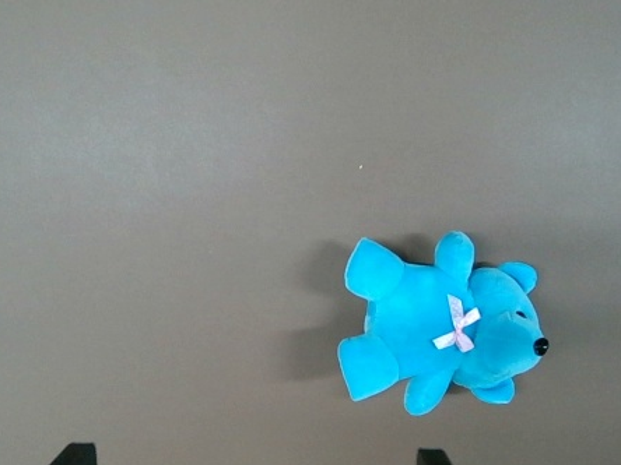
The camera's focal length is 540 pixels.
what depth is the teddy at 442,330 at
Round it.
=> 50 cm
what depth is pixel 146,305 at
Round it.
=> 54 cm
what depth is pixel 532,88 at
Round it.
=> 52 cm
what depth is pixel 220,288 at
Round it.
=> 54 cm
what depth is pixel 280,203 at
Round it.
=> 53 cm
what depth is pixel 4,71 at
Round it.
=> 52 cm
